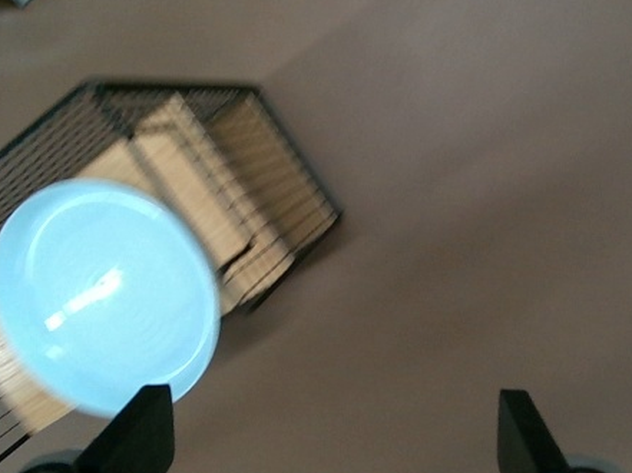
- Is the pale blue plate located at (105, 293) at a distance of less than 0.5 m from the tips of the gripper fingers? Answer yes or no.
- yes
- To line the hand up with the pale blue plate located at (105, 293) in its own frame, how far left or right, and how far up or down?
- 0.187 m left, 0.037 m down
